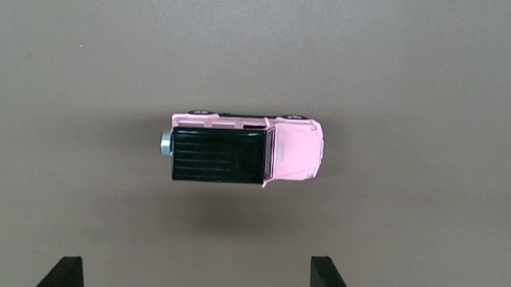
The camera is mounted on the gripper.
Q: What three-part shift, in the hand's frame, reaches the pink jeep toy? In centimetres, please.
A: Shift 0.2 centimeters right, 2.8 centimeters up and 13.2 centimeters forward.
